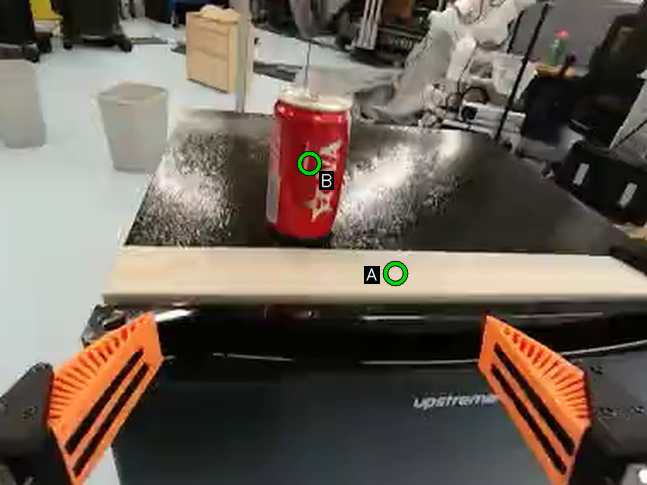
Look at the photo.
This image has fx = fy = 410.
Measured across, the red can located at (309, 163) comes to 5.7 cm.
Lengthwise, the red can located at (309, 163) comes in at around 11.2 cm.
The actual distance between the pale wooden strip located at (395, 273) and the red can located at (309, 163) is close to 10.4 cm.
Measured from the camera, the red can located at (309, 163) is 30.2 cm away.
